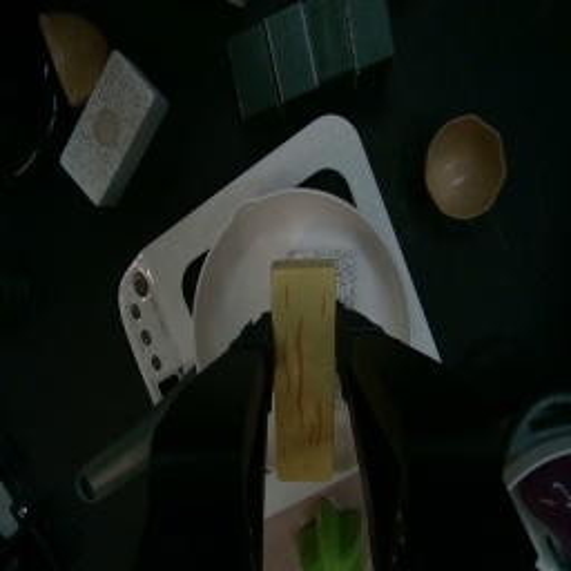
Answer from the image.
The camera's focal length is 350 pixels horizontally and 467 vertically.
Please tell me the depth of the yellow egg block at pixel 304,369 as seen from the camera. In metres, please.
0.127
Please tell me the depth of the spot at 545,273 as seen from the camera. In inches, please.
8.7
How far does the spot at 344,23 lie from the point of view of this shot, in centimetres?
19.1
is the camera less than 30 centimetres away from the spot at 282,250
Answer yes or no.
yes
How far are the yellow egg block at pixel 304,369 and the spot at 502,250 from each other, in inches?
6.6
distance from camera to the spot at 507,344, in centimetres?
22.6
